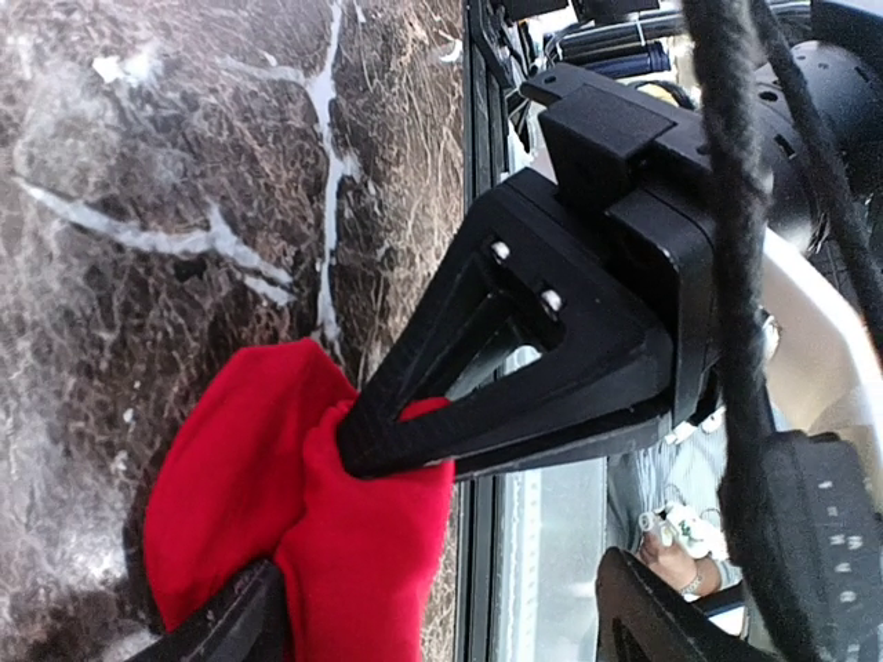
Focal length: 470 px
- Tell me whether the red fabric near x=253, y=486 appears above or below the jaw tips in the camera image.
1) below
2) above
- 2
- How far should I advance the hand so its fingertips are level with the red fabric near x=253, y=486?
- 1.1 centimeters.
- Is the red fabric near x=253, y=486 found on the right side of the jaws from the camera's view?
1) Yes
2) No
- 2
